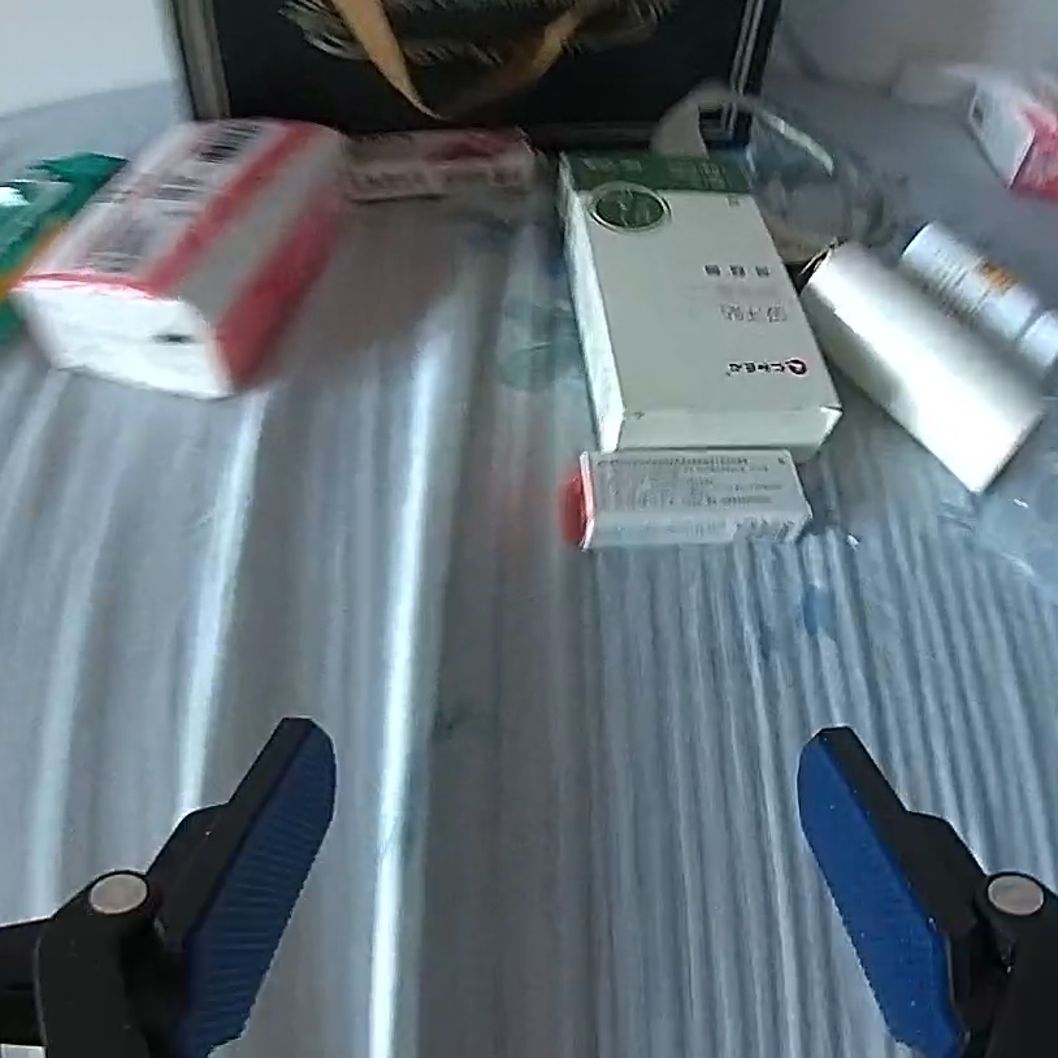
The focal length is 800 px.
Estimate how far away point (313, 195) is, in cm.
28.3
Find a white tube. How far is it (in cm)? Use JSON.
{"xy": [920, 369], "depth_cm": 25.4}
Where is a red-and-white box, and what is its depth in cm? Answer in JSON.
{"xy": [186, 259], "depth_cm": 23.7}
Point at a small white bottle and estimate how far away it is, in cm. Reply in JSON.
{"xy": [985, 291], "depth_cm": 27.5}
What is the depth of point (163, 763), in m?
0.199
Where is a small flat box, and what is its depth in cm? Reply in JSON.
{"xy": [686, 499], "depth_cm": 24.0}
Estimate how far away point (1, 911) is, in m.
0.169
